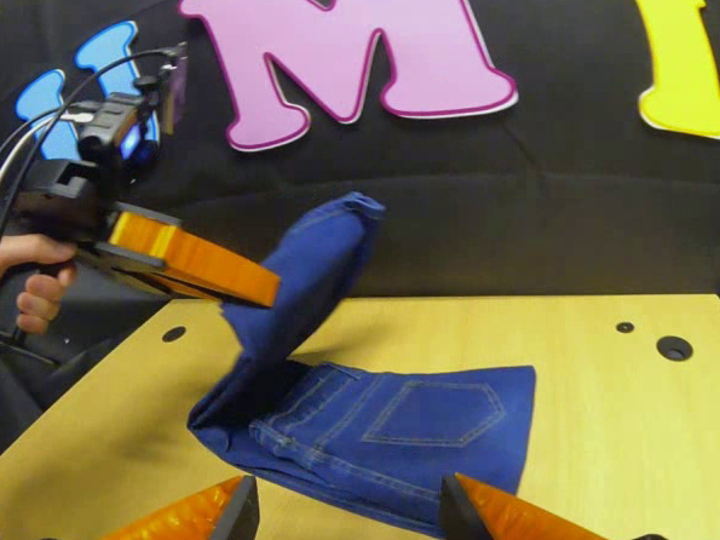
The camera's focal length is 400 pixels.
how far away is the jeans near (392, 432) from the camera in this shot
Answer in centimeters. 38.4 cm.
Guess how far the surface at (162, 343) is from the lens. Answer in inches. That's 28.4 in.
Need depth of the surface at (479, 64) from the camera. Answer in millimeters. Roughly 357 mm.
